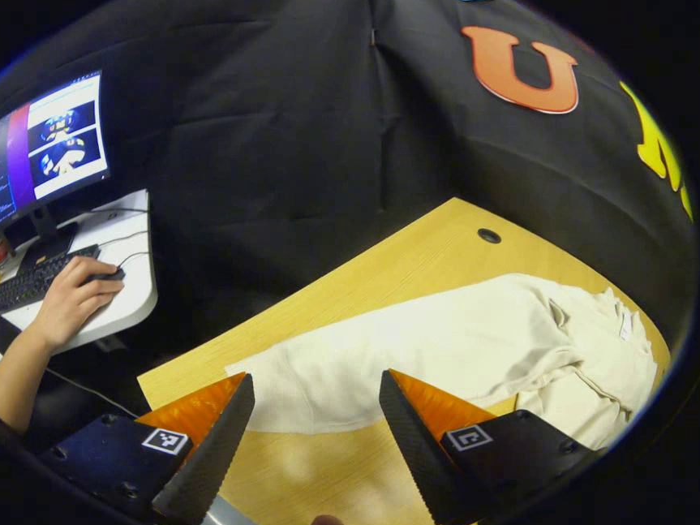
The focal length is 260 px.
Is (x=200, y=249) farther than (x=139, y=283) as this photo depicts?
Yes

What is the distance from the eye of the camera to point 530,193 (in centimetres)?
47.7

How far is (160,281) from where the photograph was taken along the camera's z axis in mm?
755

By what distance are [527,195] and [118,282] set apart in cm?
80.6

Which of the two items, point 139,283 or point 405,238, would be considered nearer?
point 139,283

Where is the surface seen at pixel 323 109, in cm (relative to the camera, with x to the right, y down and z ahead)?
(-5.6, -45.3, 56.8)

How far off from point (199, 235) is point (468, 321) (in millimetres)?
755

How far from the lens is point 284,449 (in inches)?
6.45

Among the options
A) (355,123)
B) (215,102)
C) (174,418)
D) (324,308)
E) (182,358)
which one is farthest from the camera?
(355,123)

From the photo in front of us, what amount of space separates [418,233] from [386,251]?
100 mm

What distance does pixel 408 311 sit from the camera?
1.010 ft

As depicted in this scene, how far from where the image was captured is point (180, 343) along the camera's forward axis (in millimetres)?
916

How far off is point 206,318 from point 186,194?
2.082 feet

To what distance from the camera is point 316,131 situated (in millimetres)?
606

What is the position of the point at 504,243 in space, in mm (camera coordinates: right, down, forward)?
(324, -45, 475)

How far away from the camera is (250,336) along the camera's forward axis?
0.258 meters

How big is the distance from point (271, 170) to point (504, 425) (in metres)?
0.730

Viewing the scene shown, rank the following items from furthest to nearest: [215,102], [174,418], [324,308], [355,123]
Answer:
1. [355,123]
2. [215,102]
3. [324,308]
4. [174,418]

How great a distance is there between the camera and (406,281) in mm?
366

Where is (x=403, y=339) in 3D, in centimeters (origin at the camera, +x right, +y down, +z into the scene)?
(6.2, 9.7, 27.5)

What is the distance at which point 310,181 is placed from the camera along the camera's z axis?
2.315ft

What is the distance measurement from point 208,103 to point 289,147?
0.855 ft

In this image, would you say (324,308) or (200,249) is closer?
(324,308)
